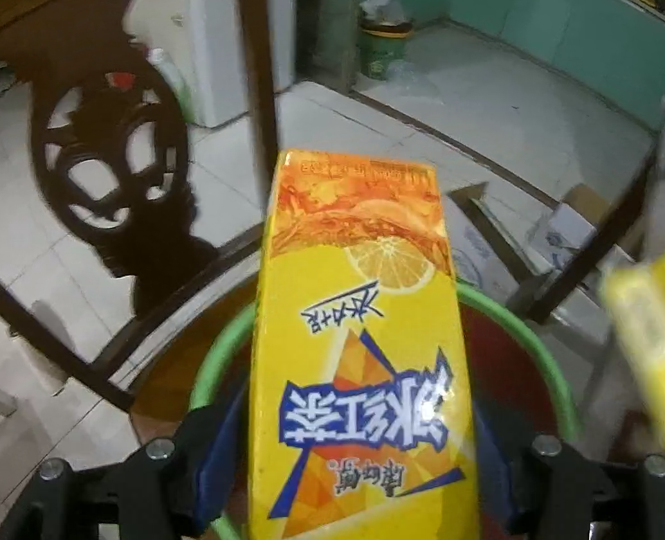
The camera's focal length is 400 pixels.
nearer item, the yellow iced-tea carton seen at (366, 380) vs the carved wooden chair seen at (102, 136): the yellow iced-tea carton
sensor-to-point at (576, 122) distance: 170.5 cm
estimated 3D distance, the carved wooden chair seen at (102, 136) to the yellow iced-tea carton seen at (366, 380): 33.5 cm
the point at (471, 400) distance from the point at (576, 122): 219.6 cm
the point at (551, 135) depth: 158.7 cm
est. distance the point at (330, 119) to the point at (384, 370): 154.2 cm
